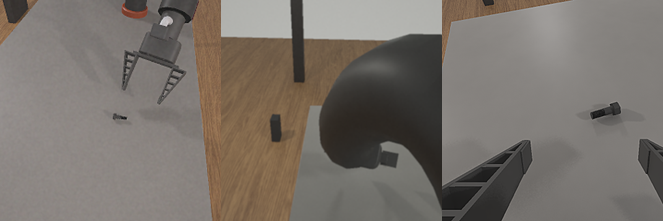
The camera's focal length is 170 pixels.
Give the 3D distance separating the bolt seen at [605, 111] and the spot at pixel [566, 29]. I need it in centimetres. Answer: ~17 cm.
For the spot at pixel [566, 29] and the spot at pixel [464, 163], whose distance to the camera is larger? Answer: The spot at pixel [566, 29].
Figure out whether the spot at pixel [462, 77] or the spot at pixel [632, 159] is nearer the camera. Answer: The spot at pixel [632, 159].
Guess how far the bolt seen at [605, 111] is from the lens. I need it in centimetres. Answer: ~16 cm.
what is distance of the spot at pixel [602, 151] to the camera
I need it in centimetres. Answer: ~15 cm.
Work out how far the spot at pixel [584, 59] is from the camera's viewpoint. I need it in centimetres. Answer: ~22 cm.
